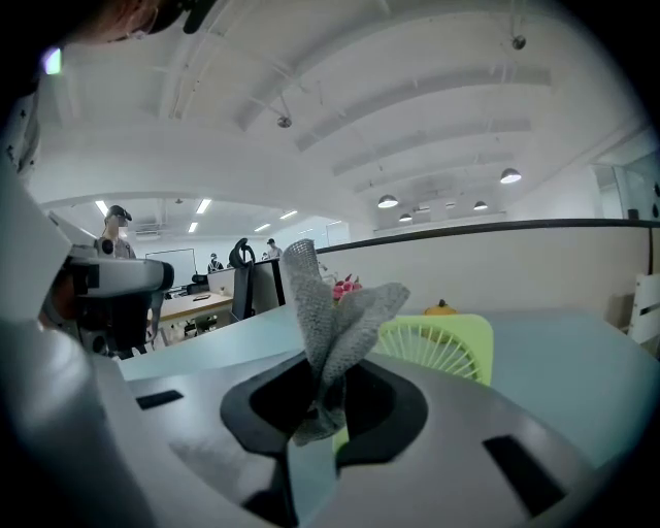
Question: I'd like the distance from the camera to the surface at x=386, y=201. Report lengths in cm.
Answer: About 343 centimetres.

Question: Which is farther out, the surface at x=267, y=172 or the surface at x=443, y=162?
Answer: Farther: the surface at x=443, y=162

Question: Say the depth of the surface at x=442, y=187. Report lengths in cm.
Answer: It's about 467 centimetres away.

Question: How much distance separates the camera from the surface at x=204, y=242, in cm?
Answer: I'd say 519 centimetres.

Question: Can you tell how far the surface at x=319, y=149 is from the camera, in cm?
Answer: Approximately 306 centimetres.

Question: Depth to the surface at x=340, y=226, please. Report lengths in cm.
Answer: It's roughly 554 centimetres from the lens.

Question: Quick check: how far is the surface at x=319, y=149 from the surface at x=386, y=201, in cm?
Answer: Somewhere around 200 centimetres.

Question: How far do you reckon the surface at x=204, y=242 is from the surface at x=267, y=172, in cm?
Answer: That's roughly 463 centimetres.

